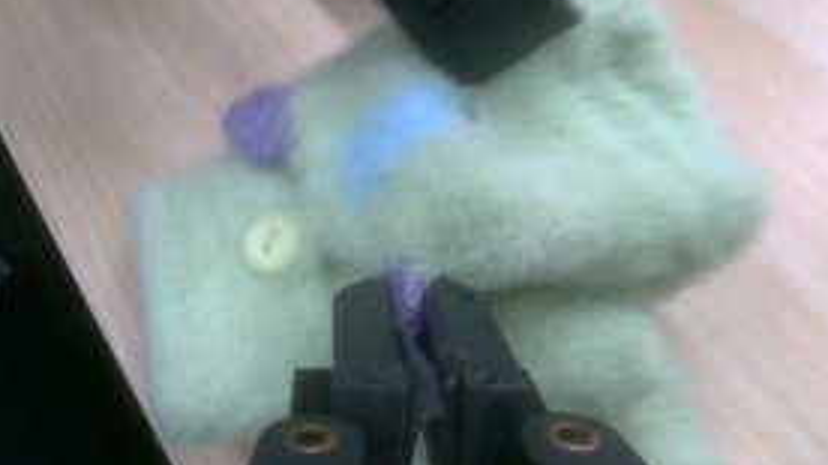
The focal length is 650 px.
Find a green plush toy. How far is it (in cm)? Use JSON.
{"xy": [550, 184], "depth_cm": 10.6}
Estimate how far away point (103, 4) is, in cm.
19.7
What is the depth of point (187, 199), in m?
0.143
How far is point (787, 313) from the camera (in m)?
0.144
